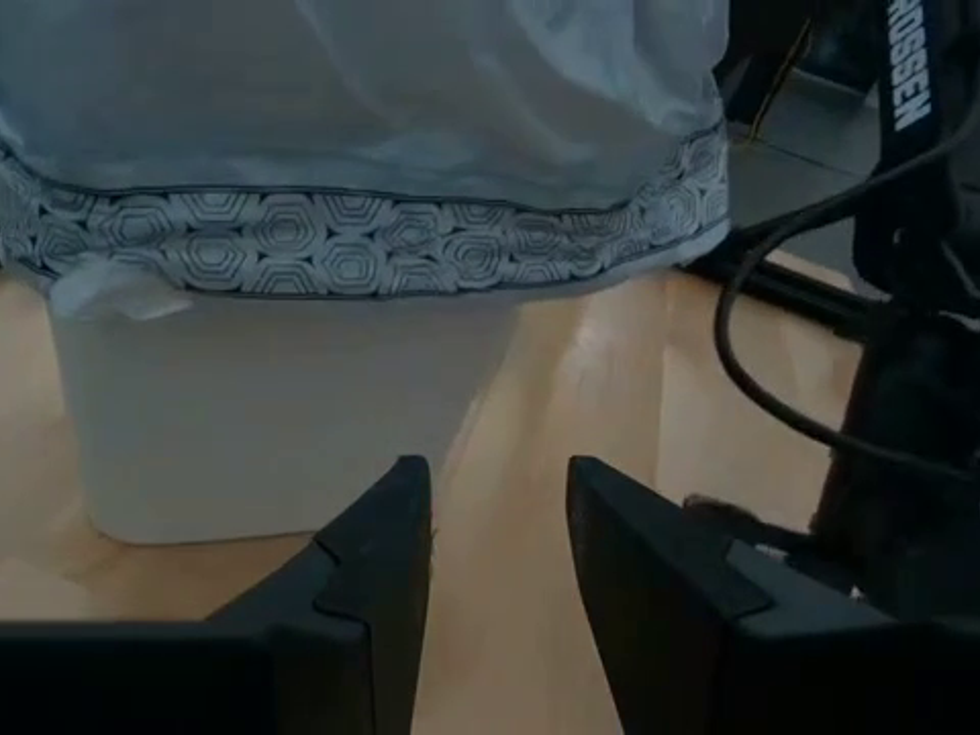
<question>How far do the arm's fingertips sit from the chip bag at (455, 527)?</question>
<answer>I can't spot any chip bag.</answer>
